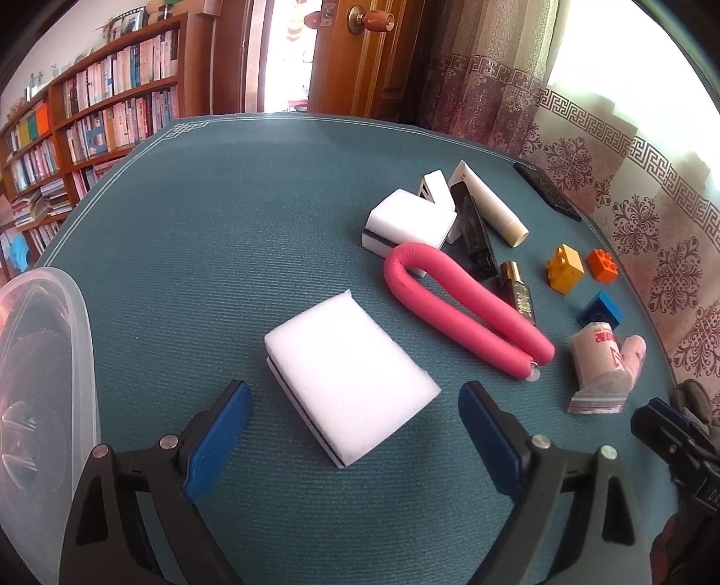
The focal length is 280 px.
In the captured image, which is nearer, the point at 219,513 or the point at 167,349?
the point at 219,513

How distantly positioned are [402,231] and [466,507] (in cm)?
15.3

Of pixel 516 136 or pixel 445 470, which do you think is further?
pixel 516 136

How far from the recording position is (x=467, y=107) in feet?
1.49

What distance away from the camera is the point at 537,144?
42.3 cm

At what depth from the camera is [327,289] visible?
0.16m

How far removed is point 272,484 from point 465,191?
0.799ft

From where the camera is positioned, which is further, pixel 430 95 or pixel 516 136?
pixel 430 95

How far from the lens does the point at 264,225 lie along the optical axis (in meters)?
0.18

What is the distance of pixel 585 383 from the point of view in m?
0.12

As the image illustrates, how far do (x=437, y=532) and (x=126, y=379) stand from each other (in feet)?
0.53

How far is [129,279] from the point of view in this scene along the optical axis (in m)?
0.14

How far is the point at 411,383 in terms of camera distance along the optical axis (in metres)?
0.10

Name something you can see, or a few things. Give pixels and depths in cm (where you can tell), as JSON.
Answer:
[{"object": "teal table", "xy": [203, 216], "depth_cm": 18.4}, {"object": "clear container", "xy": [50, 360]}, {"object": "white melamine sponge", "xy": [349, 376], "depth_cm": 10.0}]

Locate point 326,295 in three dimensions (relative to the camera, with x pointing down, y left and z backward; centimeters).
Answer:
(-0.7, 1.6, -15.3)

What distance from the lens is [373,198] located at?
22.7 cm

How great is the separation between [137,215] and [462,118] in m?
0.63

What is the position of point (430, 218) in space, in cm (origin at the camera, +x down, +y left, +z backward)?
(-6.0, -5.0, -17.4)
